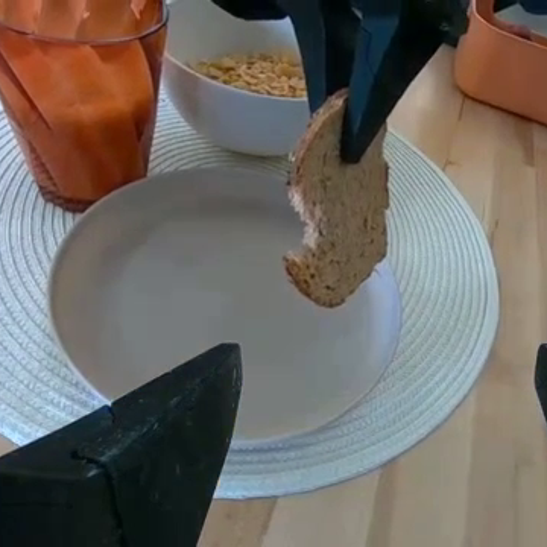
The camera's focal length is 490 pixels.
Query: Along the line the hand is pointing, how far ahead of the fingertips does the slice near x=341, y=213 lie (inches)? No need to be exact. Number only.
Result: 5
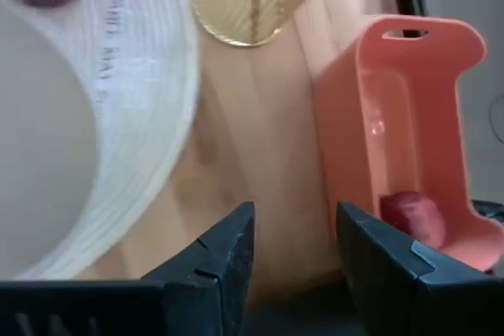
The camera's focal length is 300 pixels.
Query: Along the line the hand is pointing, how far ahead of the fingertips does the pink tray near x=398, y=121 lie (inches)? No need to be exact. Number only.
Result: 9
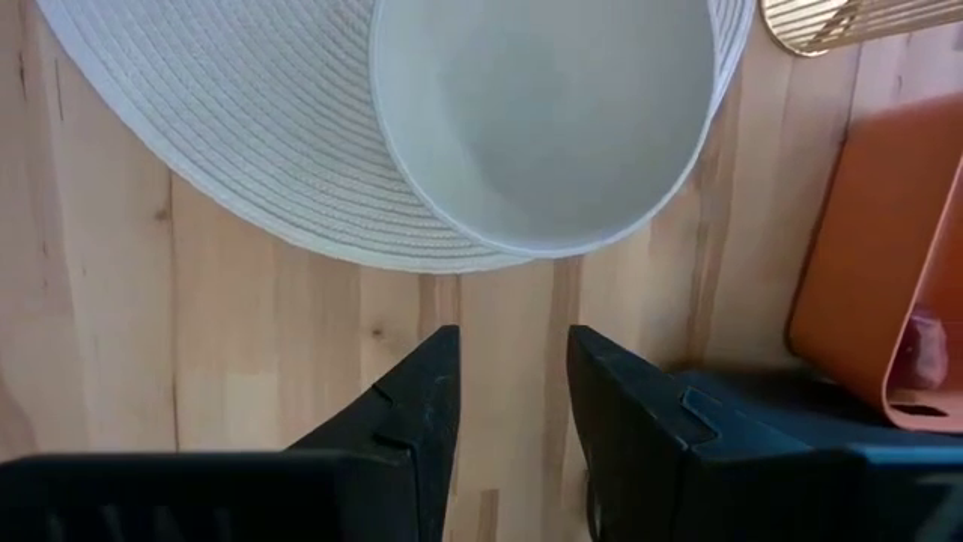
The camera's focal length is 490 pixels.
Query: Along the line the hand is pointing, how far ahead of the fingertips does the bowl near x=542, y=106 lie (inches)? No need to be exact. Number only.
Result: 7
